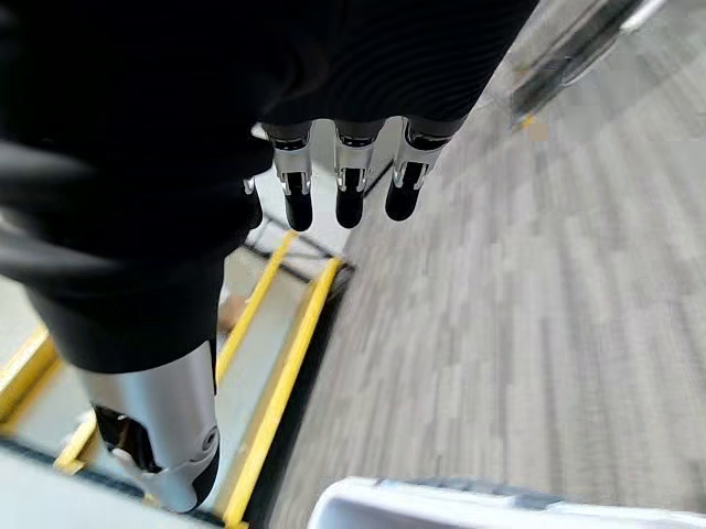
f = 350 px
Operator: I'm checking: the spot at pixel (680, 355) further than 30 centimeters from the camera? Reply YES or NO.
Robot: YES
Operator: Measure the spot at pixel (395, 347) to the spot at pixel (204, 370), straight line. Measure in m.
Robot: About 1.162 meters.
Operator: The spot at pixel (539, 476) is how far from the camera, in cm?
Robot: 58.8 centimeters.
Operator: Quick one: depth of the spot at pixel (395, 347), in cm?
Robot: 120.1 centimeters from the camera.
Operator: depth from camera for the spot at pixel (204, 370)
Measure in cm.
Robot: Its depth is about 8.2 centimeters.
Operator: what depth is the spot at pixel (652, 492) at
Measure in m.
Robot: I'd say 0.451 meters.
